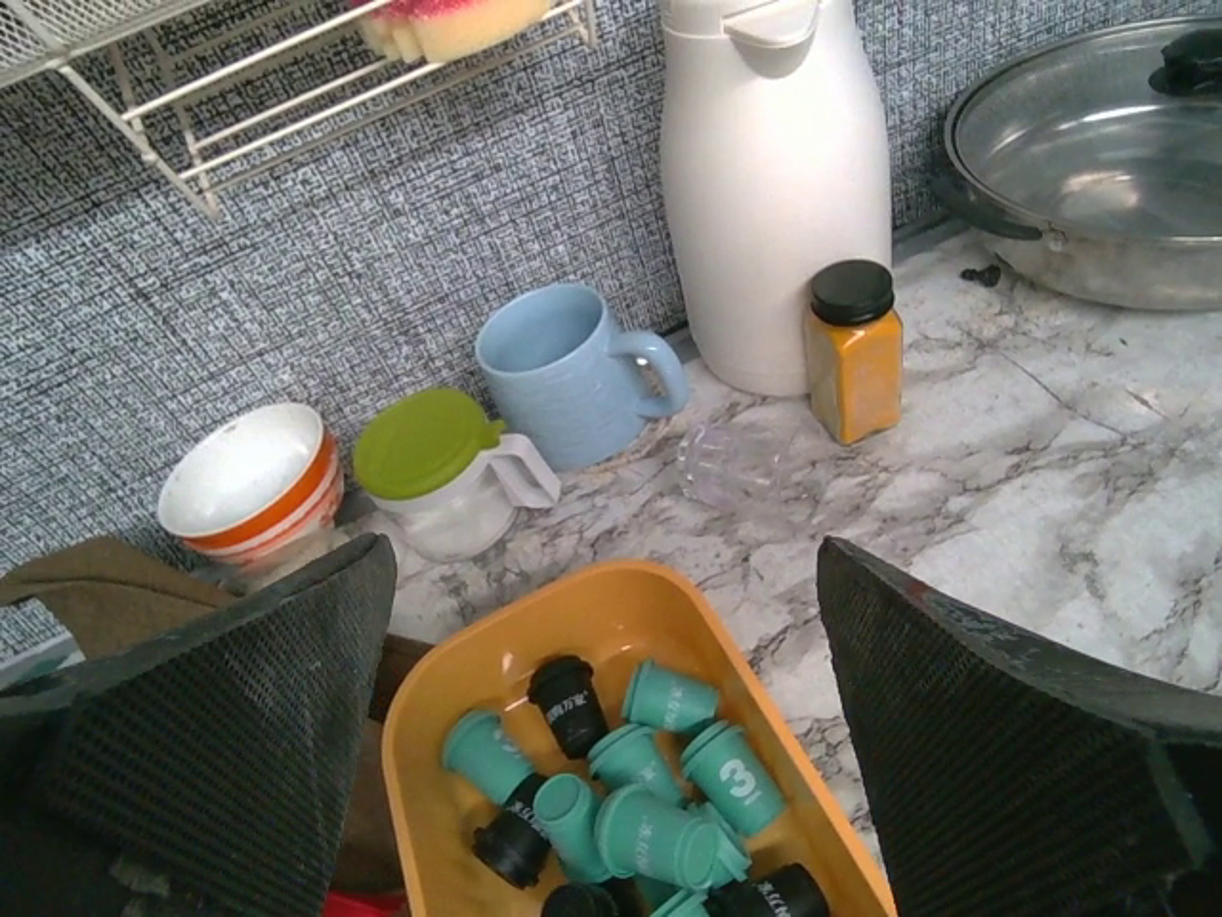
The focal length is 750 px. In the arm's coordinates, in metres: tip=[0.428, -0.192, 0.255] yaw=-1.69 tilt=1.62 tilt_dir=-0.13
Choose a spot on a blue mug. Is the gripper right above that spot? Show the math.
Blue mug: at (569, 390)
Where the gripper would land: (726, 851)
Error right in the image ≈ -0.064 m
Error up in the image ≈ 0.252 m
Image right, in the arm's axes = (cos(yaw), sin(yaw)) = (cos(-1.69), sin(-1.69)) = (-0.119, -0.993)
Image up, in the arm's axes = (-sin(yaw), cos(yaw)) = (0.993, -0.119)
Move = error right × image right + error up × image up = -0.064 × (-0.119, -0.993) + 0.252 × (0.993, -0.119) = (0.258, 0.034) m
Goal = tip + move = (0.428, -0.192) + (0.258, 0.034) = (0.686, -0.158) m
Distance to move = √(0.258² + 0.034²) = 0.260 m
Lined up (within 0.02 m)? 0.260 ≥ 0.02, so no
